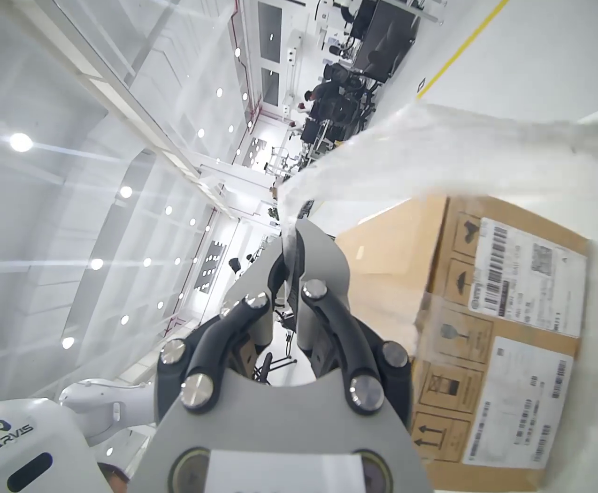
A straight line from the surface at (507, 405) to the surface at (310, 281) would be 20.2 centimetres long.
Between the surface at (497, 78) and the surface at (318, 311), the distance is 197.6 centimetres.
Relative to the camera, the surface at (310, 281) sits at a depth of 9.1 centimetres.
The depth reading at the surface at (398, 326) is 18.6 centimetres.
